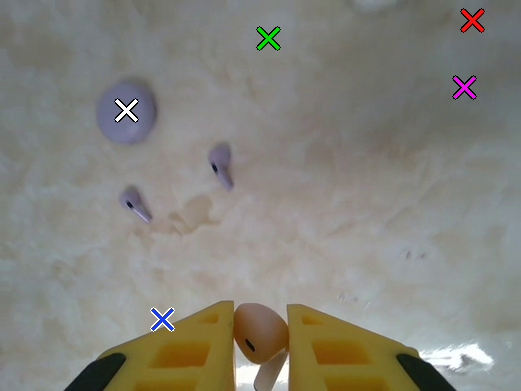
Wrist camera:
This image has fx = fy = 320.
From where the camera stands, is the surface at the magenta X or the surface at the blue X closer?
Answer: the surface at the magenta X
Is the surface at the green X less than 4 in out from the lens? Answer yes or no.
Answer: no
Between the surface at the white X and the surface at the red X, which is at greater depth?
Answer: the surface at the white X
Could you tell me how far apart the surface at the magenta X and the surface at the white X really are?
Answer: 9.4 in
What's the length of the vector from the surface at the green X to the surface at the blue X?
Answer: 9.2 in
